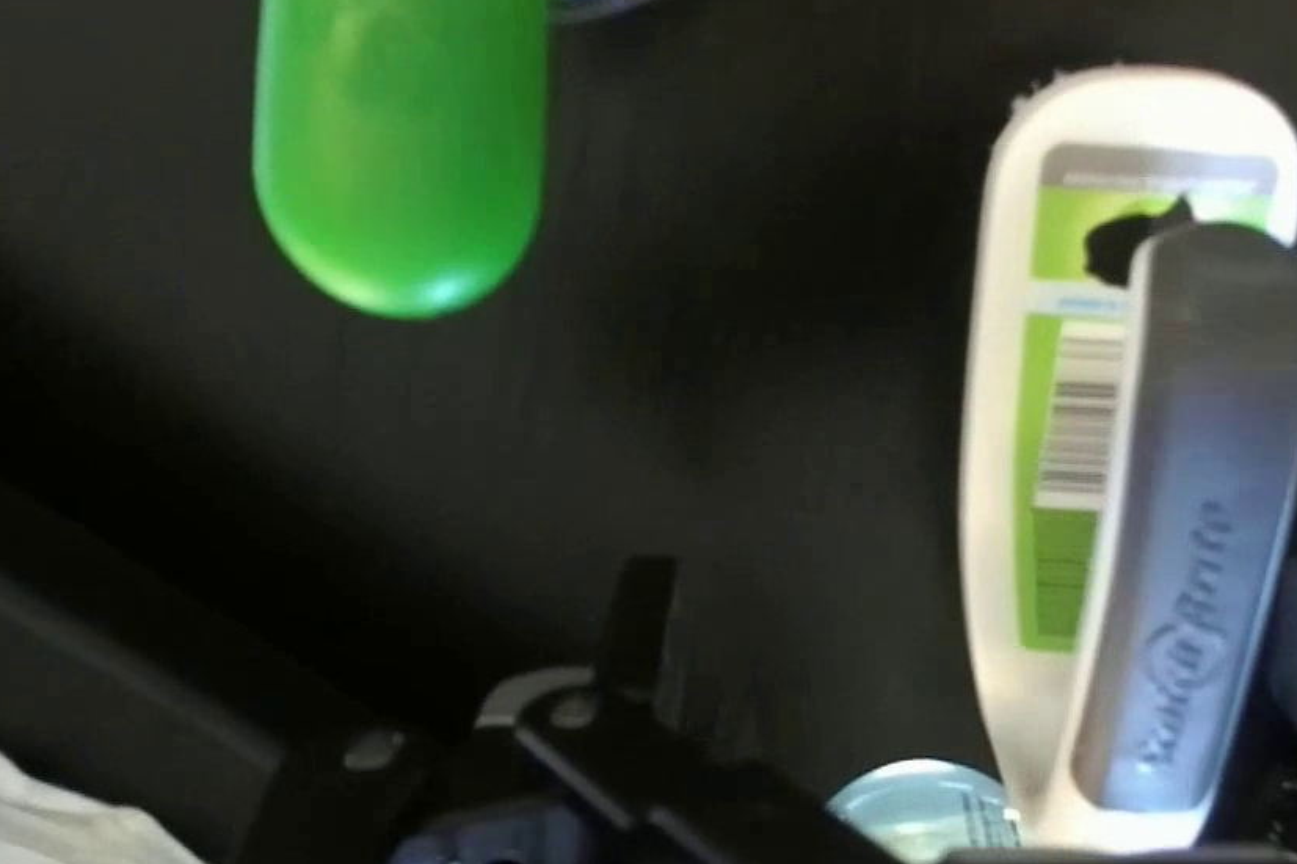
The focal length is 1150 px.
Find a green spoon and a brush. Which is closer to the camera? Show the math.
Green spoon: at (402, 98), depth ≈ 8.6 cm
Brush: at (1211, 521), depth ≈ 11.9 cm
Comparison: 8.6 < 11.9
Closer to the camera: green spoon
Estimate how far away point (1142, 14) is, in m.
0.162
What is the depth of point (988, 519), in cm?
16.2
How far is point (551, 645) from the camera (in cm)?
20.6
